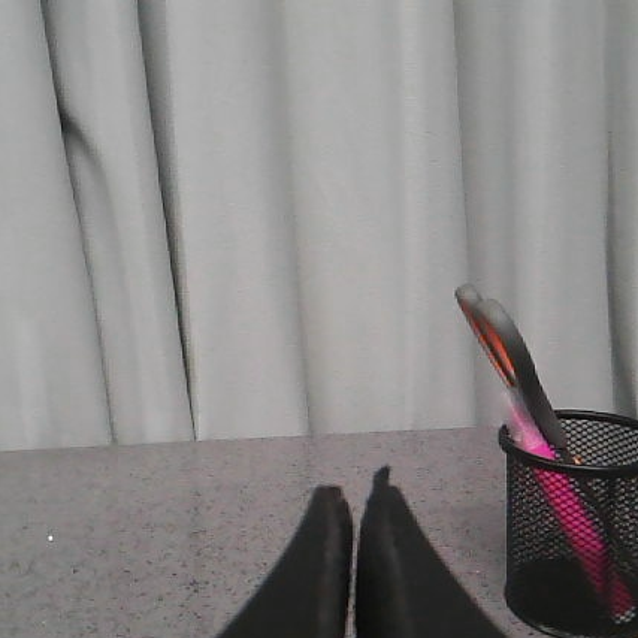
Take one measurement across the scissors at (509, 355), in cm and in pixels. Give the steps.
Actual size ≈ 10.9 cm
Endpoints: (468, 284), (567, 454)
Size in the image = sqrt((567 - 468)^2 + (454 - 284)^2) = 197 px
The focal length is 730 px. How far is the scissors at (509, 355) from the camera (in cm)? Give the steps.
Depth = focal length * actual size / size in the image = 730 * 10.9 / 197 = 40.4 cm
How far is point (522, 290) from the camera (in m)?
0.68
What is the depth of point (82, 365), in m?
0.65
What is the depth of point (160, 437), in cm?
67.5
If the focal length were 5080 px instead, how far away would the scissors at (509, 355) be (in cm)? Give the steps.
Depth = focal length * actual size / size in the image = 5080 * 10.9 / 197 = 281.1 cm
